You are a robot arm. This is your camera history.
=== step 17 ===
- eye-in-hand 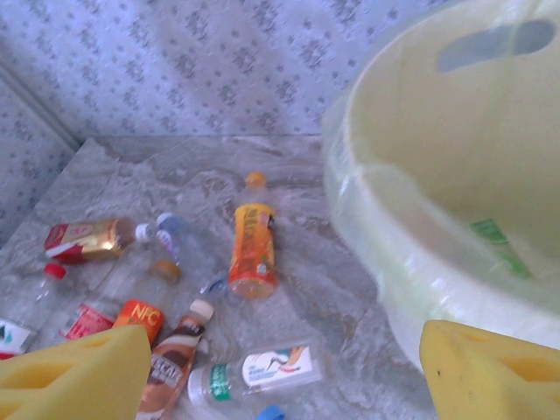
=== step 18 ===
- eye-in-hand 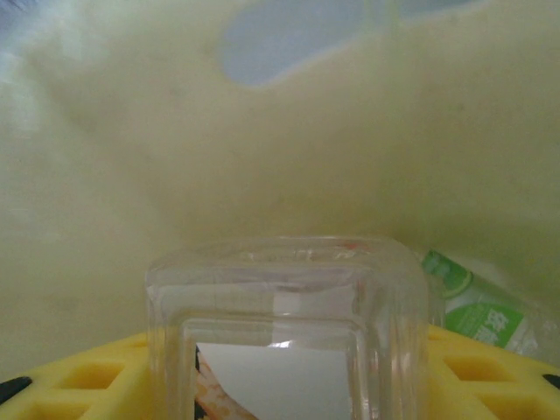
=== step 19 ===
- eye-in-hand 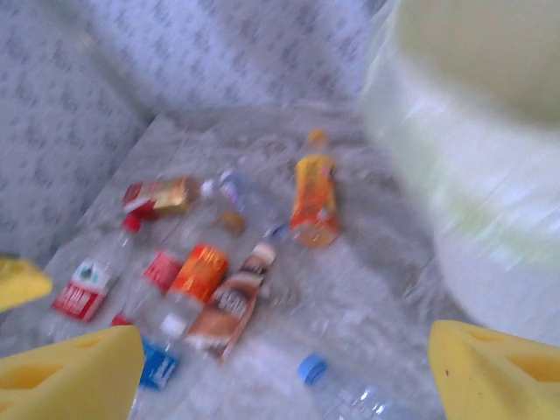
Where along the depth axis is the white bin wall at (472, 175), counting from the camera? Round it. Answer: About 15 cm.
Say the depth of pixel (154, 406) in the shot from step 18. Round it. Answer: About 7 cm.
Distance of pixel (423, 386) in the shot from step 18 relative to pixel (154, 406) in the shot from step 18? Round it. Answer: About 5 cm.
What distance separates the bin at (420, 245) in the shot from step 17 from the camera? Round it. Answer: About 15 cm.
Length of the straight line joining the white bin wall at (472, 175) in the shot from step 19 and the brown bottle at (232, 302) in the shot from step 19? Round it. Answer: About 34 cm.
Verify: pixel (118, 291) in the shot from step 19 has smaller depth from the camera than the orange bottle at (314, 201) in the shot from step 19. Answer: No.
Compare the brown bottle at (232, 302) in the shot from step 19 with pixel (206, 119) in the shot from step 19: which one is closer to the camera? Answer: The brown bottle at (232, 302) in the shot from step 19.
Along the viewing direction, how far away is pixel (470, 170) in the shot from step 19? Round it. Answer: About 15 cm.
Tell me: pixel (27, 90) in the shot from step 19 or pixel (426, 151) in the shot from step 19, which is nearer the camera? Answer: Pixel (426, 151) in the shot from step 19.
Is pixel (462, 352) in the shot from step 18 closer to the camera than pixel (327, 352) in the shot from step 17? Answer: Yes.
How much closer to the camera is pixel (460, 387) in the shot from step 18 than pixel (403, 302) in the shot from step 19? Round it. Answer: 34 cm.
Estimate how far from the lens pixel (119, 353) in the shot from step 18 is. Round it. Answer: About 7 cm.
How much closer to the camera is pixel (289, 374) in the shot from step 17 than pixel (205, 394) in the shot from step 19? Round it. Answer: 7 cm.
